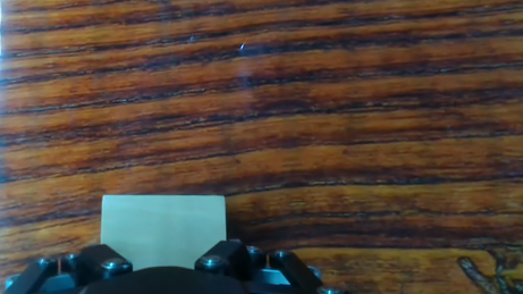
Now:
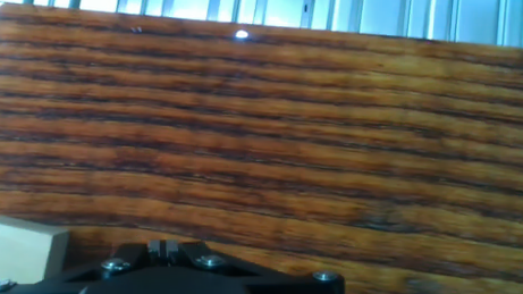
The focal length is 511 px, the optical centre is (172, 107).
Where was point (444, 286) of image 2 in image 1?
out of view
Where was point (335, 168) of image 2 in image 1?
out of view
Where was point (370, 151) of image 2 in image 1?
out of view
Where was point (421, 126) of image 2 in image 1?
out of view
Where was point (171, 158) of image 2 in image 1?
[329, 88]
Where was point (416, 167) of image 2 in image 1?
out of view
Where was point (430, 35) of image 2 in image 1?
out of view
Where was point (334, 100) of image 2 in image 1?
out of view
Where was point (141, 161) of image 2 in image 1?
[290, 100]
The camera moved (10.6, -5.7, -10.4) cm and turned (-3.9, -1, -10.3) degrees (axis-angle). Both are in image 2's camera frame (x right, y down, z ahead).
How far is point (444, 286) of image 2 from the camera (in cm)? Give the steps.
Match in image 1: out of view, so can't triangulate
Depth by eye ≈ 39.9 cm
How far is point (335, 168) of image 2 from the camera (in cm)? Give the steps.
Match in image 1: out of view, so can't triangulate
Depth by eye ≈ 41.5 cm
